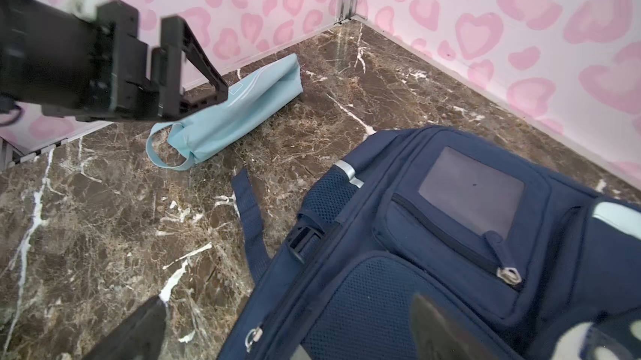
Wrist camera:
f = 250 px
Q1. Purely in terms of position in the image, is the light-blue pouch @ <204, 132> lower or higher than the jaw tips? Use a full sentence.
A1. The light-blue pouch @ <204, 132> is higher in the image.

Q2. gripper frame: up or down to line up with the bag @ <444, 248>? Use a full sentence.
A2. In the end effector's frame, the vertical direction toward the bag @ <444, 248> is down.

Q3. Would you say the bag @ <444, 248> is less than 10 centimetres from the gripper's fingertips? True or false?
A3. false

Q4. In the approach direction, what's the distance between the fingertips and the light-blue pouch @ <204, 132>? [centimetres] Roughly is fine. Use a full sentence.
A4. Looking down the gripper's axis, the fingertips are behind the light-blue pouch @ <204, 132> by 23 centimetres.

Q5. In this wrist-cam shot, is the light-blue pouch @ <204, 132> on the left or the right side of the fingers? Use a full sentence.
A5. Horizontally, the light-blue pouch @ <204, 132> is offset from the gripper to the left.

